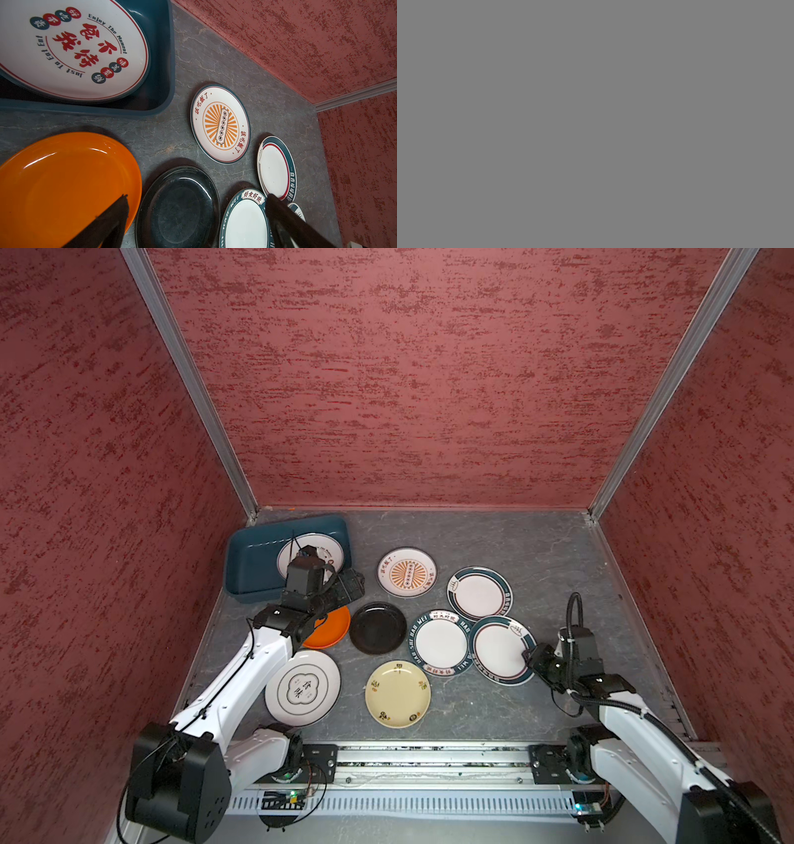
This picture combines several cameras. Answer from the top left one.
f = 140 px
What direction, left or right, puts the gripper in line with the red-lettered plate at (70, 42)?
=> Left
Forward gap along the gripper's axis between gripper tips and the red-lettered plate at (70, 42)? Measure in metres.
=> 0.180 m
